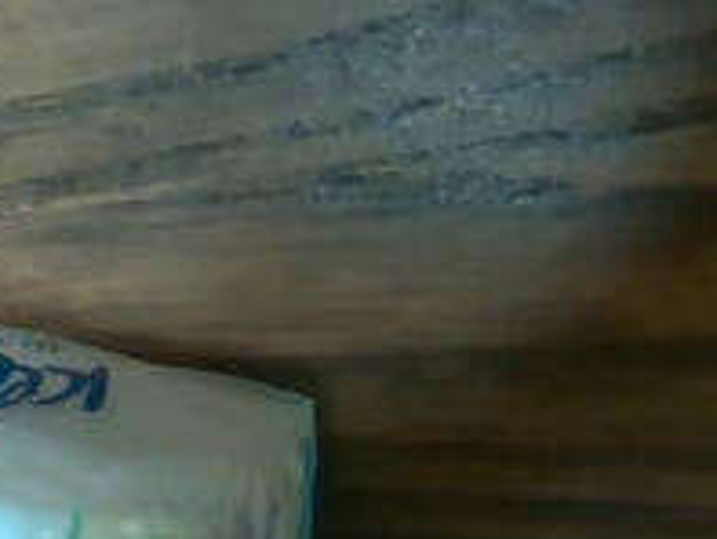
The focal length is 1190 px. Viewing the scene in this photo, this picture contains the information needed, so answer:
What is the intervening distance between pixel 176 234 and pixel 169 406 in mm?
12

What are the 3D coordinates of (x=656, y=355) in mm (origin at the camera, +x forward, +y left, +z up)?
(81, -19, -6)

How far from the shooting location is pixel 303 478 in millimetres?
86

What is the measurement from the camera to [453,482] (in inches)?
3.40

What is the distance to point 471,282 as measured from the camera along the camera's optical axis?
82 millimetres

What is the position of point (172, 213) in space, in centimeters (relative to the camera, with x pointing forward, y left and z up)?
(8.5, 1.4, 0.4)

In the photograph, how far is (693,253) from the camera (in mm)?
78

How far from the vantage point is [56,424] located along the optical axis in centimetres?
7.9

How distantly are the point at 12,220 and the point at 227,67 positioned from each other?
21 millimetres

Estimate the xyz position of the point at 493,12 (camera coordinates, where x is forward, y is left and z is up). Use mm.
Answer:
(76, -8, 15)

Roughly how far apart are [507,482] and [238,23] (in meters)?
0.037

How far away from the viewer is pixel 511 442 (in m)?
0.084

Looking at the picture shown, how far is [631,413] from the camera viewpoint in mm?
82

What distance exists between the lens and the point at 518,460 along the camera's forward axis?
85mm

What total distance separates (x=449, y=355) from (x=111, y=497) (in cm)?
2.6

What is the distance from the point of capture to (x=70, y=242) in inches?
3.44

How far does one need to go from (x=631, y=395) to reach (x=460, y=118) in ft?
0.070
